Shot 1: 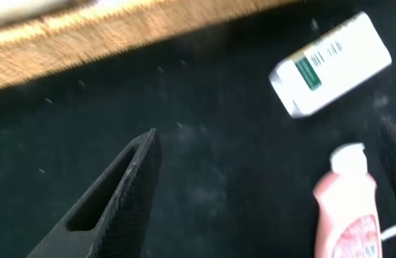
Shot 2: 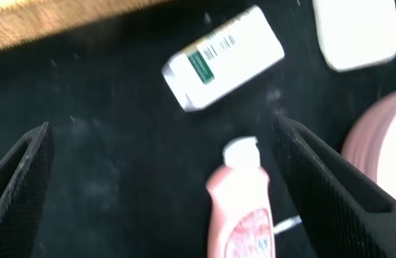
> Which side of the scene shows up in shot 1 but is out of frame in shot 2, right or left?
Left
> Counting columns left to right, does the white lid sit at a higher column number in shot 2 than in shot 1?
No
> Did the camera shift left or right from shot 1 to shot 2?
Right
